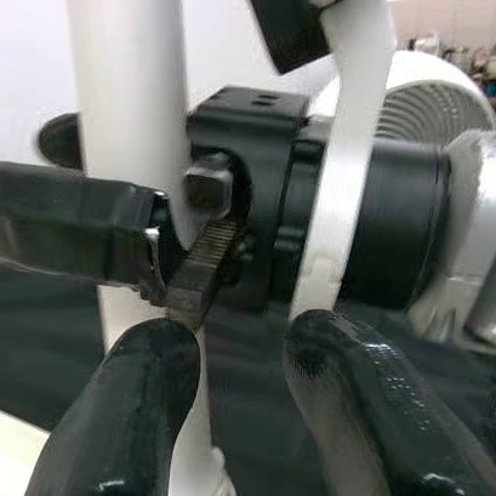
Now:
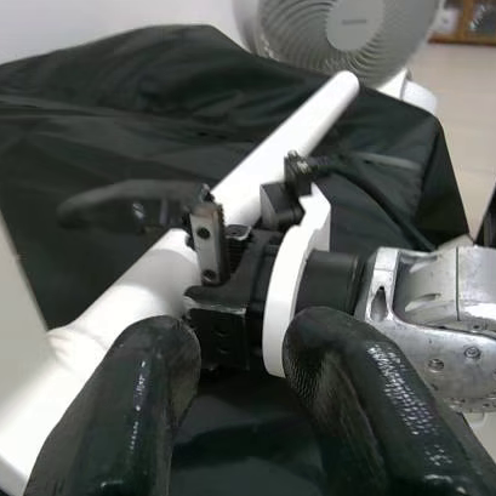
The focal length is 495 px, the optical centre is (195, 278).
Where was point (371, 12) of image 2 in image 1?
hidden
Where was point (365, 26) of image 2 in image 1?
hidden
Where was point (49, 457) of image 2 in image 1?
on the gripper
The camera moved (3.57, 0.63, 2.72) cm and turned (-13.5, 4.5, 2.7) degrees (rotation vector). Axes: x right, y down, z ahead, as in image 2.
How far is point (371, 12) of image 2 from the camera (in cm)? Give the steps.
Match in image 1: hidden, so can't triangulate
Depth by eye ≈ 59.2 cm
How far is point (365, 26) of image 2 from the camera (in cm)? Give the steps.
Match in image 1: hidden, so can't triangulate
Depth by eye ≈ 60.4 cm
